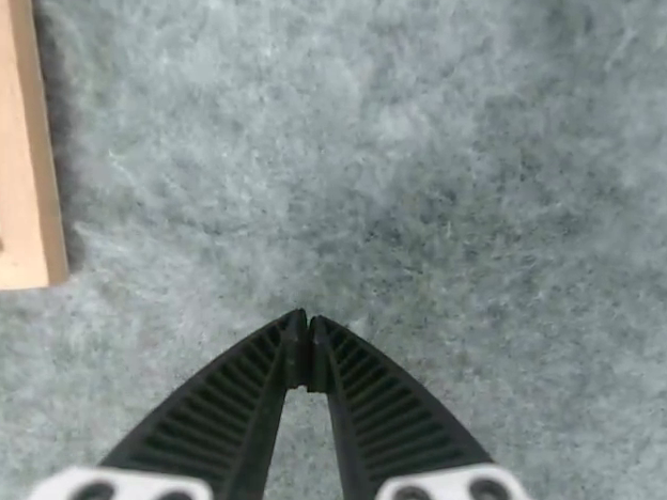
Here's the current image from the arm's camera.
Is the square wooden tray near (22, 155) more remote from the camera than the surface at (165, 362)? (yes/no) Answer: No
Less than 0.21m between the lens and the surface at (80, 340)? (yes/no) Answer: Yes
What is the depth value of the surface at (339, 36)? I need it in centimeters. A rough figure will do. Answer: 12cm or so.
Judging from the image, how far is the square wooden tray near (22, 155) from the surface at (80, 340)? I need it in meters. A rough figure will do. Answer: approx 0.05m
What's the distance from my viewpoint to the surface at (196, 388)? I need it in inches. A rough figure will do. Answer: About 4in.
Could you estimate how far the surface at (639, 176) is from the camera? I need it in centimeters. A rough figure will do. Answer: It's about 13cm away.
